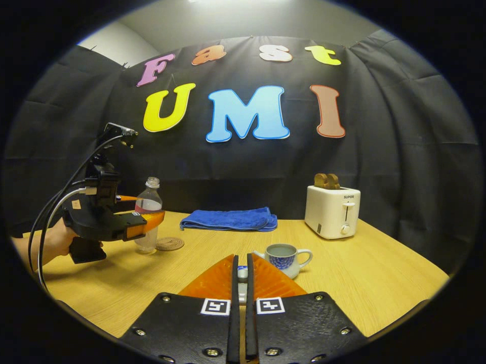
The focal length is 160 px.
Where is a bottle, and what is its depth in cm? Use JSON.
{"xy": [149, 202], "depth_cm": 29.6}
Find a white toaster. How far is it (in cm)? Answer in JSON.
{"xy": [331, 203], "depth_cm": 40.0}
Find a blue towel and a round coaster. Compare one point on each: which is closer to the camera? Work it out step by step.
Blue towel: pixel (256, 219), depth: about 57.0 cm
Round coaster: pixel (169, 244), depth: about 38.9 cm
Comparison: 38.9 < 57.0
Closer: round coaster
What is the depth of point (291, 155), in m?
0.627
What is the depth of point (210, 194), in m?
0.701
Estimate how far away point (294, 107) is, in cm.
60.9
